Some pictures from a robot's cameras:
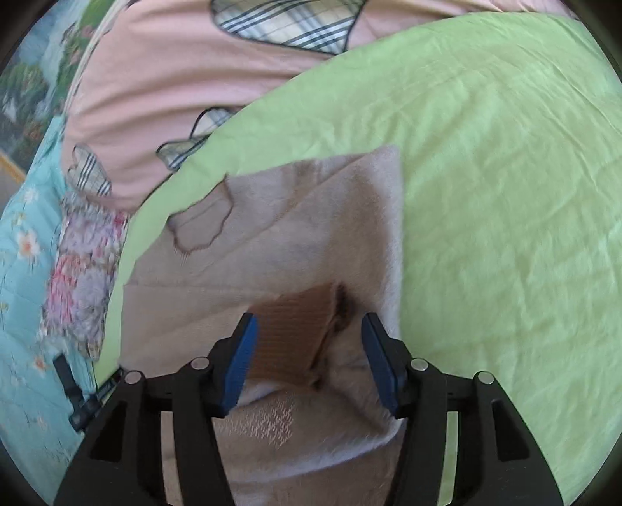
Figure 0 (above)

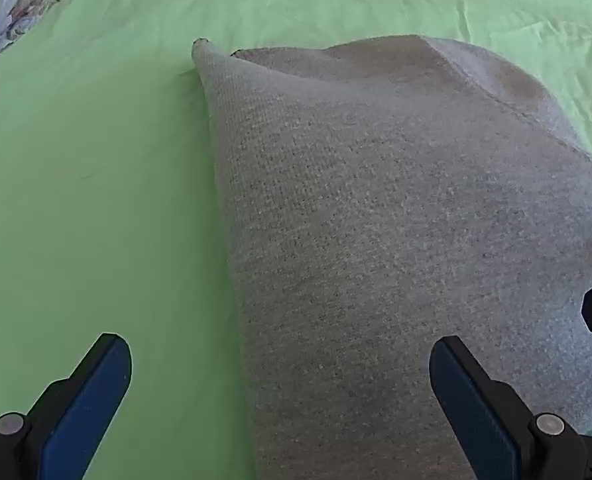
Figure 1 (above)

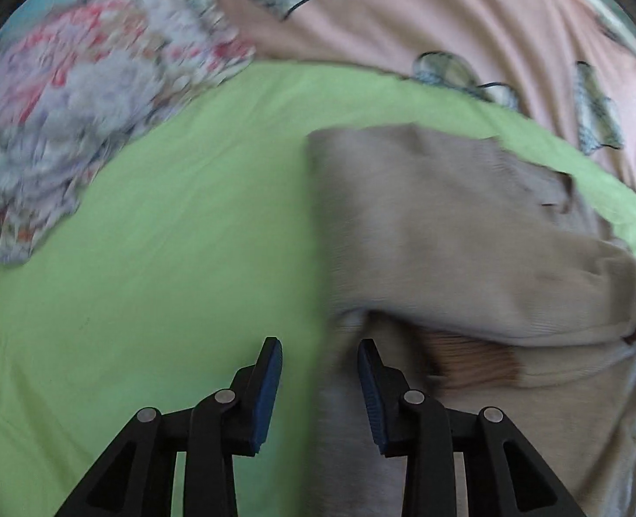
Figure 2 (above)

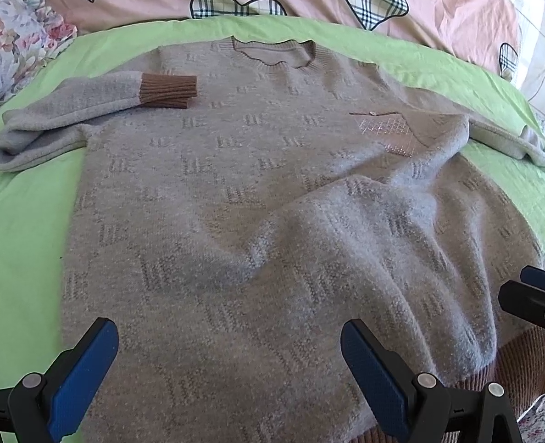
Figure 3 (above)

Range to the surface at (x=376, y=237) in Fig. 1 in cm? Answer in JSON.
{"value_cm": 17.8}
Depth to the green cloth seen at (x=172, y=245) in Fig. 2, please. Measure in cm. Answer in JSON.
{"value_cm": 18.0}
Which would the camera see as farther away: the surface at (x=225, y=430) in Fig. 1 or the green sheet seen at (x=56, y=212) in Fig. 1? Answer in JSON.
{"value": "green sheet seen at (x=56, y=212) in Fig. 1"}
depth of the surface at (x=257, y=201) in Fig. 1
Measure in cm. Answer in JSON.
{"value_cm": 19.1}
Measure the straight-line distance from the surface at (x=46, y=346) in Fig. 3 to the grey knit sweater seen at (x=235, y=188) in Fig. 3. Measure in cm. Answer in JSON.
{"value_cm": 20.1}
